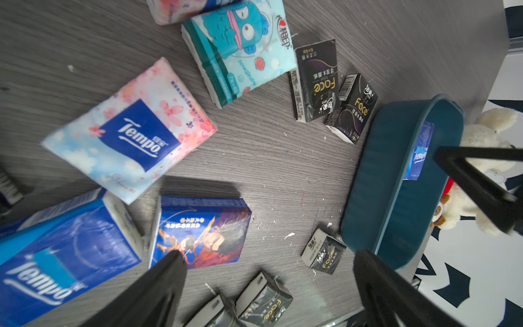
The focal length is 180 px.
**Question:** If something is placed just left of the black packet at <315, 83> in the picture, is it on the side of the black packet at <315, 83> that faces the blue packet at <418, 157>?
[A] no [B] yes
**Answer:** [A]

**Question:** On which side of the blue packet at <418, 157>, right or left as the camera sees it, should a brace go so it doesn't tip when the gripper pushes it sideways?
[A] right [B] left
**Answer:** [A]

